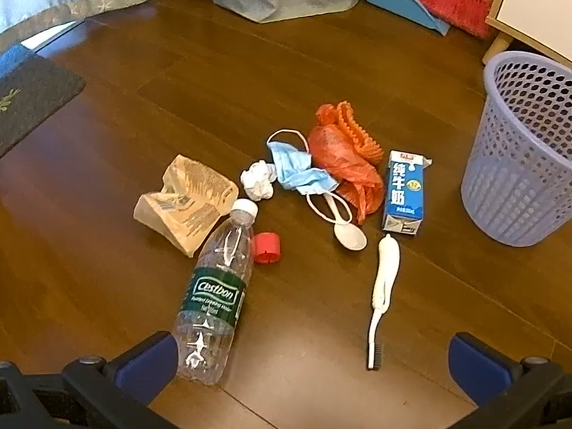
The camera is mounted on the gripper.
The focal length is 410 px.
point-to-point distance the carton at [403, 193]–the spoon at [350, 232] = 3.6 inches
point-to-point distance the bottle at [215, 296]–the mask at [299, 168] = 8.8 inches
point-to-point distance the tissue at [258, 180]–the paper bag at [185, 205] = 4.3 inches
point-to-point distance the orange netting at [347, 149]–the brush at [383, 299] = 8.3 inches
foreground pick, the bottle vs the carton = the bottle
